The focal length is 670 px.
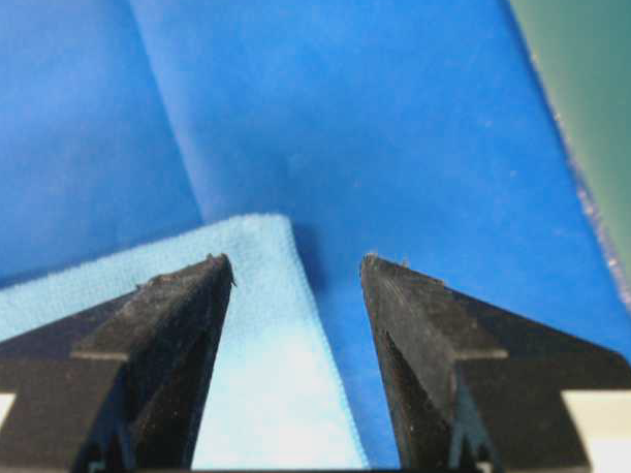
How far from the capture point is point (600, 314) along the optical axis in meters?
0.246

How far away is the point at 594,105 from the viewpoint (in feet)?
0.874

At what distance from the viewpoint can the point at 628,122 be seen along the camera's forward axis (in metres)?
0.267

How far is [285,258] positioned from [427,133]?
7.4 cm

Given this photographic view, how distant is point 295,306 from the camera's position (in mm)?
238

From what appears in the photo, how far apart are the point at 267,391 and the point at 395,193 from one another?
0.087 metres

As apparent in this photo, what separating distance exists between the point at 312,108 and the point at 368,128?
0.073ft

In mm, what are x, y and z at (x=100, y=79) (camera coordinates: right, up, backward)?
(-82, 60, -255)

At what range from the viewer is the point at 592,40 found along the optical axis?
0.886 feet

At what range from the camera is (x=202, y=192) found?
0.813 ft

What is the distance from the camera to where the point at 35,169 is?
248mm

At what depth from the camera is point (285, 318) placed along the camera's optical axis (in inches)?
9.30

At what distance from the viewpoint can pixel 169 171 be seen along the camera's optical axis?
0.818 ft

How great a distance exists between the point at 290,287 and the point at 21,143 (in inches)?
4.49

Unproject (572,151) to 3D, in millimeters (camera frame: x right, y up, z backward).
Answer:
(100, 33, -262)

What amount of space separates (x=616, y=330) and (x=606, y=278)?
0.020m

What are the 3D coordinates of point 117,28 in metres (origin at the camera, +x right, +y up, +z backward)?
(-0.075, 0.079, -0.255)

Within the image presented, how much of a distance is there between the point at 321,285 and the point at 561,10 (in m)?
0.147
